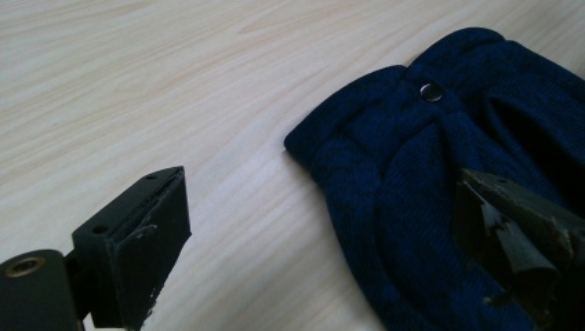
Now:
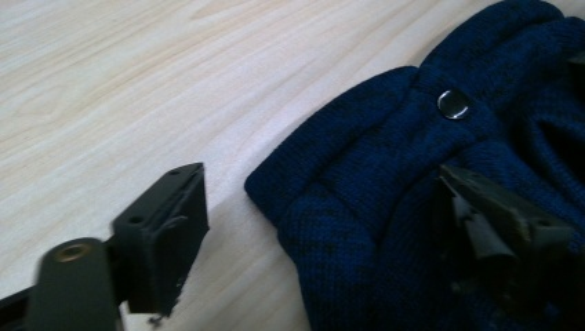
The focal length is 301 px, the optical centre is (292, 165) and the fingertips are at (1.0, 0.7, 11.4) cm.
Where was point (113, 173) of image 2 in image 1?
[187, 132]
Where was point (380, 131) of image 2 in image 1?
[380, 103]
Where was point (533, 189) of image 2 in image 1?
[485, 144]
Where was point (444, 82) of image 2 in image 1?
[424, 76]
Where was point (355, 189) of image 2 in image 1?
[365, 135]
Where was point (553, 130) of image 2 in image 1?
[500, 104]
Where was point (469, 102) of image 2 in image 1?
[442, 91]
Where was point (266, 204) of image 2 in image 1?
[302, 150]
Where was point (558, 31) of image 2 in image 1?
[502, 47]
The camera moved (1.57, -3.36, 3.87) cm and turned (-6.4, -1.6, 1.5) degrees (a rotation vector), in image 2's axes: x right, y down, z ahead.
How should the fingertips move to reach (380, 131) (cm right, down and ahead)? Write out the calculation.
Match in image 1: (380, 103)
Lens distortion: small
Without the rotation = (380, 103) rotated by (6.4, 1.6, -1.5) degrees = (390, 64)
Parallax in y = 64 − 131 = -67 px
Pixels from centre = 64 − 165 = -101 px
Depth = (focal length × move down − pixels from centre × move ahead) ÷ parallax = (301 × (-3.36) − (-101) × 3.87) ÷ (-67) = (-1011.36 − (-390.87)) ÷ (-67) = -620.49 ÷ (-67) = 9.3 cm
Right of the camera = (x − centre x) × depth ÷ focal length = (380 − 292) × 9.3 ÷ 301 = 2.7 cm
Down from the camera = (y − centre y) × depth ÷ focal length = (131 − 165) × 9.3 ÷ 301 = -1.1 cm
Offset = (right, down, depth) − fingertips = (2.7, -1.1, 9.3) − (1.0, 0.7, 11.4) = (1.7, -1.8, -2.1) cm
Between the fingers? no
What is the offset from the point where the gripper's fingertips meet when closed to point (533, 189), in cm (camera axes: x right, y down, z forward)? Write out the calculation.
Match in image 1: (485, 144)
Lens distortion: small
Without the rotation = (485, 144) rotated by (6.4, 1.6, -1.5) degrees = (499, 104)
Parallax in y = 104 − 189 = -85 px
Pixels from centre = 104 − 165 = -61 px
Depth = (focal length × move down − pixels from centre × move ahead) ÷ parallax = (301 × (-3.36) − (-61) × 3.87) ÷ (-85) = (-1011.36 − (-236.07)) ÷ (-85) = -775.29 ÷ (-85) = 9.1 cm
Right of the camera = (x − centre x) × depth ÷ focal length = (533 − 292) × 9.1 ÷ 301 = 7.3 cm
Down from the camera = (y − centre y) × depth ÷ focal length = (189 − 165) × 9.1 ÷ 301 = 0.7 cm
Offset = (right, down, depth) − fingertips = (7.3, 0.7, 9.1) − (1.0, 0.7, 11.4) = (6.3, 0.0, -2.3) cm
Between the fingers? no
